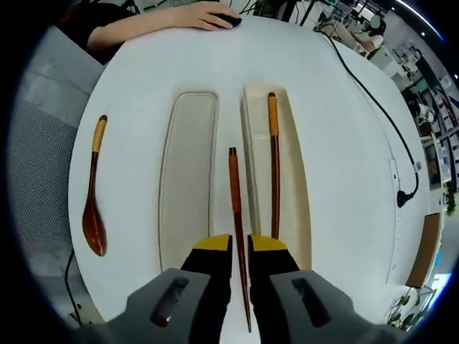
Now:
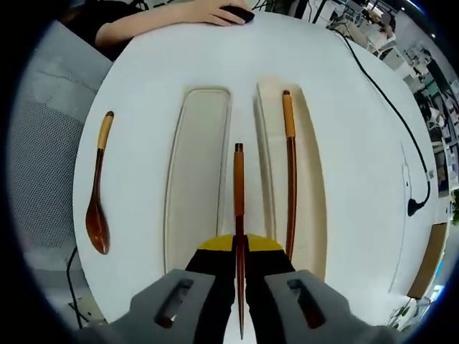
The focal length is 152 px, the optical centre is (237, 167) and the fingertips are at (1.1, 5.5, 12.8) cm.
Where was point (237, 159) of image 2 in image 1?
[232, 163]
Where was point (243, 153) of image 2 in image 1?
[237, 157]
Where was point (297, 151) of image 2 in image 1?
[280, 150]
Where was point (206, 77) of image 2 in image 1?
[195, 80]
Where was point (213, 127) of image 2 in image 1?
[202, 130]
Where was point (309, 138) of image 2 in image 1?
[292, 137]
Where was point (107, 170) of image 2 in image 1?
[102, 174]
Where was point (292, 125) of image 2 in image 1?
[276, 125]
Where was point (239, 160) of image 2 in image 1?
[234, 163]
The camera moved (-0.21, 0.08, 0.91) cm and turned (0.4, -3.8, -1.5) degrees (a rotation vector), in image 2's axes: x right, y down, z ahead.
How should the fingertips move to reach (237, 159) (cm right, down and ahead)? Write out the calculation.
Match in image 1: (232, 163)
Lens distortion: small
Corrected for the turn = (232, 163) rotated by (-0.4, 3.8, 1.5) degrees = (242, 164)
Parallax in x = 242 - 237 = 5 px, too small to triangulate
Depth ≈ 13.5 cm
Right of the camera = (x - centre x) · depth / focal length = (237 - 237) · 13.5 / 152 = 0.0 cm
Down from the camera = (y - centre y) · depth / focal length = (159 - 167) · 13.5 / 152 = -0.7 cm
From the fingertips = (right, down, depth) - fingertips = (0.0, -0.7, 13.5) - (1.1, 5.5, 12.8) = (-1.1, -6.2, 0.7) cm
Between the fingers? no
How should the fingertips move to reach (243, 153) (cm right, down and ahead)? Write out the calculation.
Match in image 1: (237, 157)
Lens distortion: small
Corrected for the turn = (237, 157) rotated by (-0.4, 3.8, 1.5) degrees = (247, 158)
Parallax in y = 158 - 153 = 5 px, too small to triangulate
Depth ≈ 13.8 cm
Right of the camera = (x - centre x) · depth / focal length = (243 - 237) · 13.8 / 152 = 0.5 cm
Down from the camera = (y - centre y) · depth / focal length = (153 - 167) · 13.8 / 152 = -1.3 cm
From the fingertips = (right, down, depth) - fingertips = (0.5, -1.3, 13.8) - (1.1, 5.5, 12.8) = (-0.6, -6.8, 1.0) cm
Between the fingers? no
